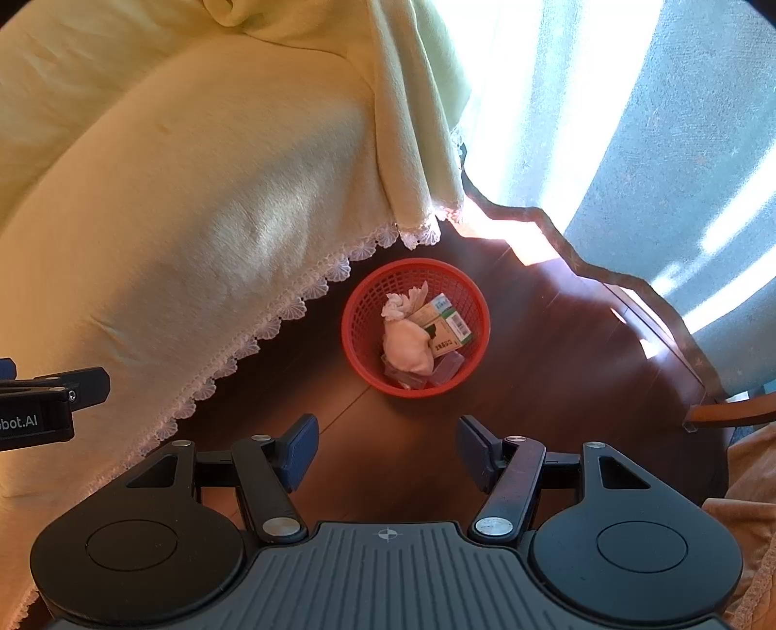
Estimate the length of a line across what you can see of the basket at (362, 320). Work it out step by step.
Real size ≈ 21.6 cm
Edge pixels: (341, 328), (490, 328)
Size in the image = 490 - 341 = 149 px
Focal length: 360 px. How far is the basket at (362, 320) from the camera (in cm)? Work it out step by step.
Distance from the camera = focal length · real size / size in the image = 360 · 21.6 / 149 = 52.2 cm
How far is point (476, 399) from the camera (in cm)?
60.8
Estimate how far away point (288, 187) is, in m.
0.397
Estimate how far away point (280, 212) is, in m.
0.405
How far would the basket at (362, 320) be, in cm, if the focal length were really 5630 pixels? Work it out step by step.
Distance from the camera = focal length · real size / size in the image = 5630 · 21.6 / 149 = 816.2 cm
